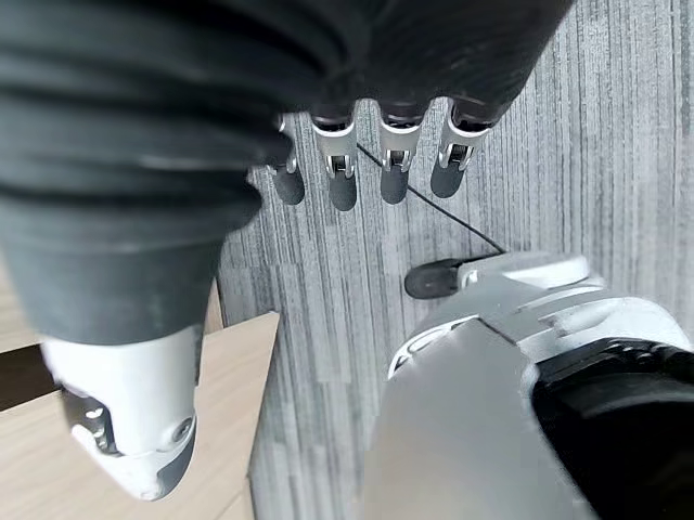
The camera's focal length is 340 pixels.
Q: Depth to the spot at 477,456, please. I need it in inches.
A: around 4.2 in
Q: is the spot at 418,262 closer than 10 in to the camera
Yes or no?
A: no
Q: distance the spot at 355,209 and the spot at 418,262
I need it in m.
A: around 0.143 m
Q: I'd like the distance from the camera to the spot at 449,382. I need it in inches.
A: around 5.7 in
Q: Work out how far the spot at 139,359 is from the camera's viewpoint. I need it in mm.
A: around 64 mm
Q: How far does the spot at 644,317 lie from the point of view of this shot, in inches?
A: around 8.1 in
